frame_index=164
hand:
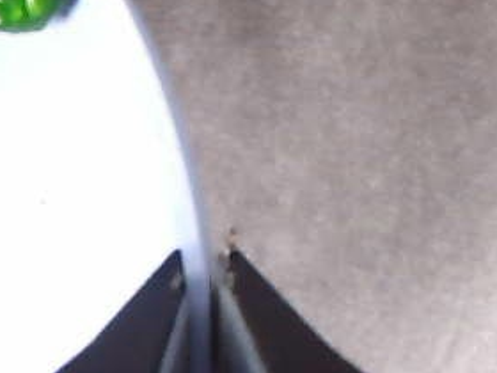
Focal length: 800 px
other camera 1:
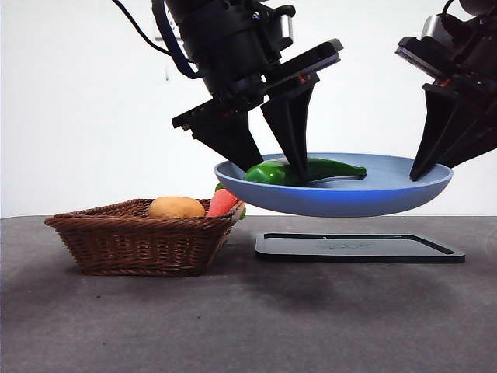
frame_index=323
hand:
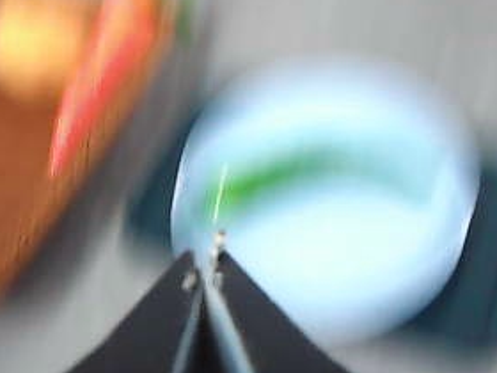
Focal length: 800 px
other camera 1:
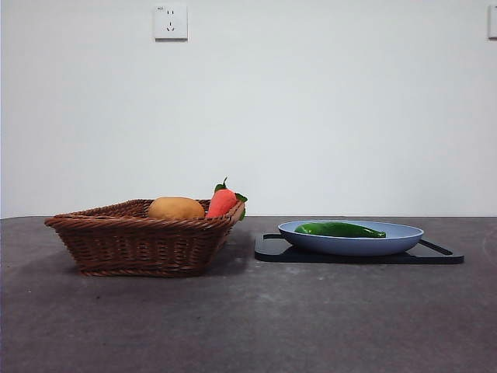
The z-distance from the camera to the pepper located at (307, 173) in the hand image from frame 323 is twenty-two inches.
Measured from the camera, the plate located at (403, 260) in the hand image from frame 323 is twenty-one inches away.
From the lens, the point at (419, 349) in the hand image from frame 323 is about nineteen inches away.
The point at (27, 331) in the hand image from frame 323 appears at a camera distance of twenty-one inches.
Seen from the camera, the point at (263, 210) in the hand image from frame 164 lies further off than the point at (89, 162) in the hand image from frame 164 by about four inches.
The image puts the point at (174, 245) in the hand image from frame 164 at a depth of six inches.
